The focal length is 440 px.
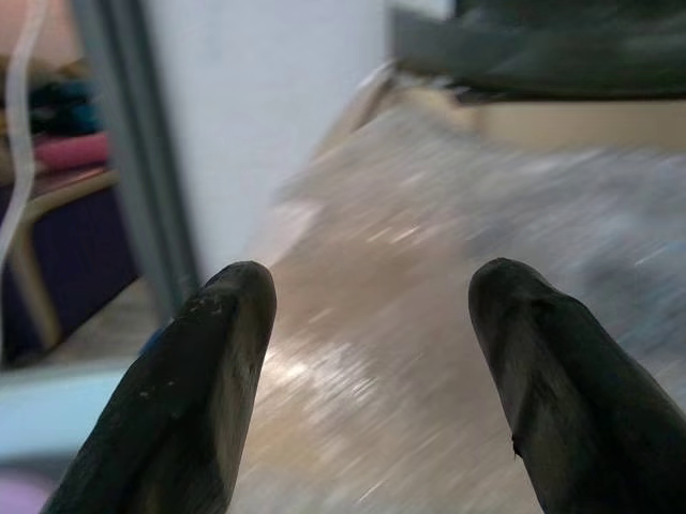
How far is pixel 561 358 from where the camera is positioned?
6.6 cm

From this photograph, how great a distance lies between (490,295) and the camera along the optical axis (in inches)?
3.58

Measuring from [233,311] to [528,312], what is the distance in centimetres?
5.1

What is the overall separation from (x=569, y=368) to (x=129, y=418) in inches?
2.46

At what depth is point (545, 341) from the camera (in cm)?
6.9

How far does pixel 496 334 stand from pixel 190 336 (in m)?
0.059

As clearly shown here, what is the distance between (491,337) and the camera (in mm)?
92

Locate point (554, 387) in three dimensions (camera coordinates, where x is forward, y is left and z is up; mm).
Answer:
(66, -32, -20)

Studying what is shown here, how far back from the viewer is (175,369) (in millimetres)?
62

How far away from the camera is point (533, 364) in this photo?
0.072 meters

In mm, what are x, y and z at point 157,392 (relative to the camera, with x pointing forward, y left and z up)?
(60, 26, -19)

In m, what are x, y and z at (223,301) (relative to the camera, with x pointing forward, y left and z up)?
(0.076, 0.021, -0.008)

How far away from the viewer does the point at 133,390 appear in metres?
0.060

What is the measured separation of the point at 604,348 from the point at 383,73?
380mm

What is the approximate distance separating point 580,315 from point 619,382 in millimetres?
14

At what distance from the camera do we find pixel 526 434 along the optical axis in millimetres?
76

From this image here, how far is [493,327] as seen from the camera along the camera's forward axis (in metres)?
0.089

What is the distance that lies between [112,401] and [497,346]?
0.069 meters
